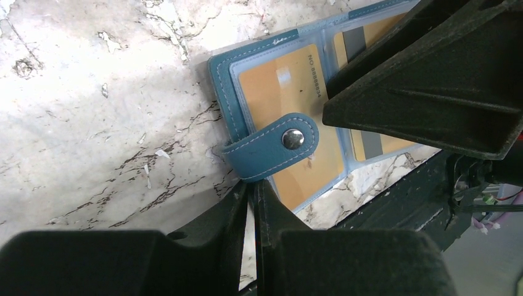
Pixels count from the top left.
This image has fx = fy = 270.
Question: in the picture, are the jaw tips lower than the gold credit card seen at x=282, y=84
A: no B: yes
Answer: B

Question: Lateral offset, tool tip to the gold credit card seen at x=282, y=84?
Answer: Right by 17 millimetres.

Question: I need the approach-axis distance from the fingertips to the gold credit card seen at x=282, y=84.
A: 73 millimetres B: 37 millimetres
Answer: B

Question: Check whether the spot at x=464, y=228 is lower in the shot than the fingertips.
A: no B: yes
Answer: B

